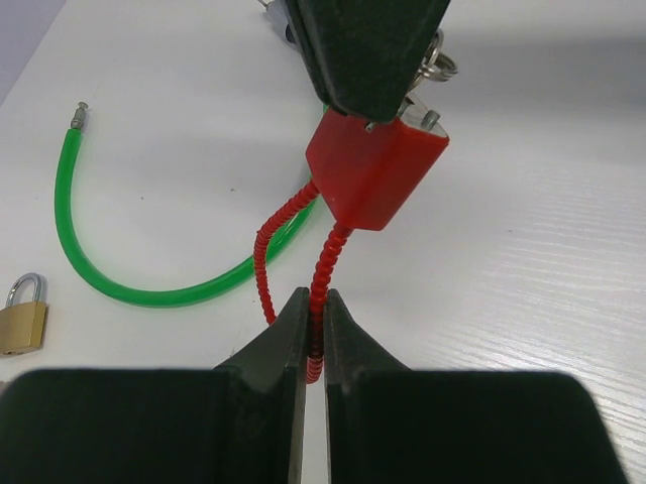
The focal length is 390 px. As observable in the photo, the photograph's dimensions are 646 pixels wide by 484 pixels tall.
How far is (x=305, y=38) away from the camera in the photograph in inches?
2.79

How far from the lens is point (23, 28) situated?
50.1 centimetres

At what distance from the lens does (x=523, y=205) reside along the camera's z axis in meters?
0.232

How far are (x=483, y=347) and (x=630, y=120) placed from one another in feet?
0.527

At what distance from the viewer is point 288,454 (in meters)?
0.064

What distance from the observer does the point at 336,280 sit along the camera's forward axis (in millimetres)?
256

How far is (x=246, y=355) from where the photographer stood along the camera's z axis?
8.5 cm

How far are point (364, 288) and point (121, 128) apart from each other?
0.310 meters

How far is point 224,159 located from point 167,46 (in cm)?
18.8

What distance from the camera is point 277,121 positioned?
12.72 inches

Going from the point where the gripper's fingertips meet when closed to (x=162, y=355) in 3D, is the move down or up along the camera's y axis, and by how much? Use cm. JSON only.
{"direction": "down", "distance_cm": 6.0}

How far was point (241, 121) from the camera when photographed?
13.27 inches

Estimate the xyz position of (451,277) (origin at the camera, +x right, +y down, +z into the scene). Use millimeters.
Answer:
(74, 18, 232)

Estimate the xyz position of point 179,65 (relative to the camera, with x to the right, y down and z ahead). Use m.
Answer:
(-0.150, -0.187, 0.397)

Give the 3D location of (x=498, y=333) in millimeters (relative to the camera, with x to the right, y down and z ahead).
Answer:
(94, 47, 213)

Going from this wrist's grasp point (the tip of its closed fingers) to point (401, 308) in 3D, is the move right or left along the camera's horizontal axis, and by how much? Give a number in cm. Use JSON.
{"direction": "right", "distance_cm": 4.9}

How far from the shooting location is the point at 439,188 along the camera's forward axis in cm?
25.4

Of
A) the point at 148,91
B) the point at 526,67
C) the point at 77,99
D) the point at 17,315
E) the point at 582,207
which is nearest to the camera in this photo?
the point at 582,207

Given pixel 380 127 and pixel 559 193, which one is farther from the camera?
pixel 559 193

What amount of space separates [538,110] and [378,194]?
0.216 meters

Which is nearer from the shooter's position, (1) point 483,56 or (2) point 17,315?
(1) point 483,56

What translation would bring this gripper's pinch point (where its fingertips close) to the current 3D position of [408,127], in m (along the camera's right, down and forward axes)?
(0.021, -0.043, -0.069)

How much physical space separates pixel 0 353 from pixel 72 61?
354mm

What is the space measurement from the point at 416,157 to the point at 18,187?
1.598 ft

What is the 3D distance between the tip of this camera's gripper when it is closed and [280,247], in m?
0.129

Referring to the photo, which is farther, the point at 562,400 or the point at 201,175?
the point at 201,175

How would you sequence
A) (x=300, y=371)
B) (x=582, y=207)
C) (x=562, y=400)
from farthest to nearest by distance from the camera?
(x=582, y=207)
(x=300, y=371)
(x=562, y=400)
